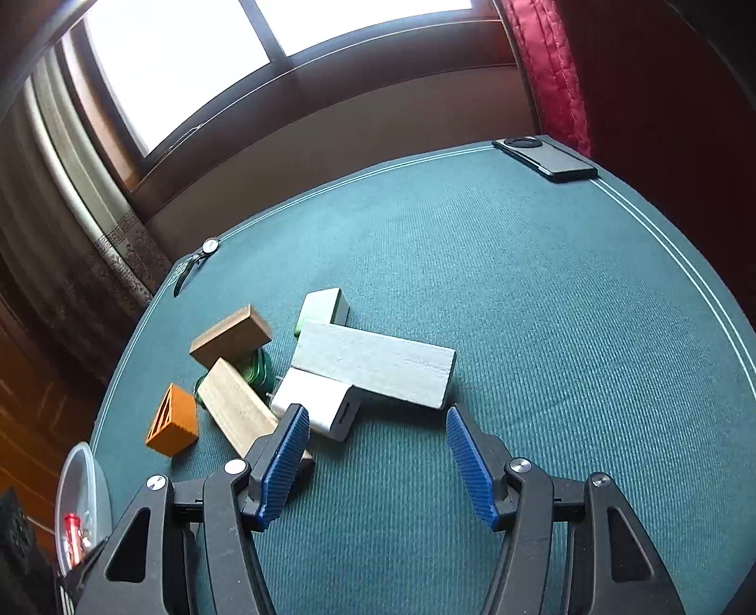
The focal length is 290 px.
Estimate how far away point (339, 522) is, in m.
0.125
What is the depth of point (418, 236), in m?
0.248
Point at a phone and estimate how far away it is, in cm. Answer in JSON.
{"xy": [557, 165], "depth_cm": 25.2}
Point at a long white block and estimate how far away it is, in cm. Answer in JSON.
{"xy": [397, 368], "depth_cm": 14.6}
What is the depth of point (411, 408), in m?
0.154
